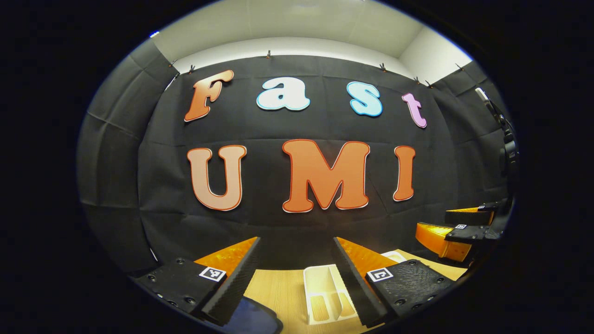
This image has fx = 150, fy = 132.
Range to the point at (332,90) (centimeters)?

That's 57.5 centimeters.

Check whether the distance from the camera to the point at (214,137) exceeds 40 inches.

no

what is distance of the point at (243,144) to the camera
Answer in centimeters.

The point at (243,144) sits about 54.9 centimeters away.

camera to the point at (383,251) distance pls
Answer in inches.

About 22.7 inches.

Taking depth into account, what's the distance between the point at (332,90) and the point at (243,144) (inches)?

roughly 18.9 inches

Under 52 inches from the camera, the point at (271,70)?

yes

